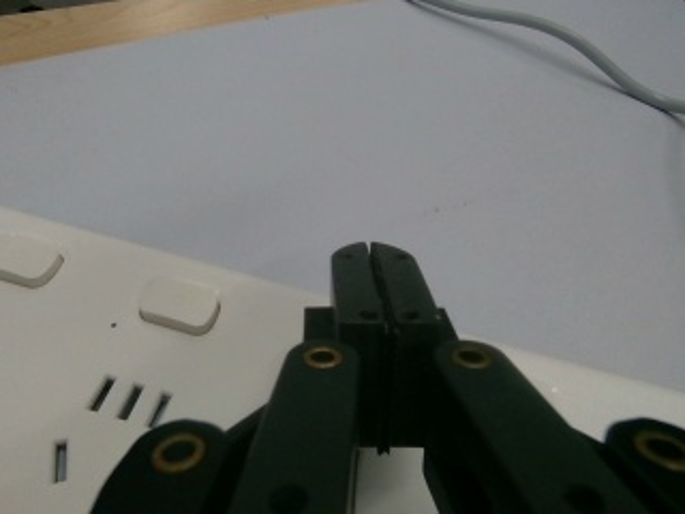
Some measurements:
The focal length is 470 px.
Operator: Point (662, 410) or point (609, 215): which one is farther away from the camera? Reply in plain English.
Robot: Point (609, 215) is further away.
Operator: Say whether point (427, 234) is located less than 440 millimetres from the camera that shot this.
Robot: Yes
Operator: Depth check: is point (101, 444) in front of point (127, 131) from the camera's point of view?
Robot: Yes
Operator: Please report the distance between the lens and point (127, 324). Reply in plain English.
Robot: 106 millimetres, roughly.
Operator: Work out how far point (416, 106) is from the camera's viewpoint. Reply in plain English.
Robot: 245 millimetres.
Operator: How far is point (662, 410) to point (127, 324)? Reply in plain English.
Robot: Roughly 132 millimetres.
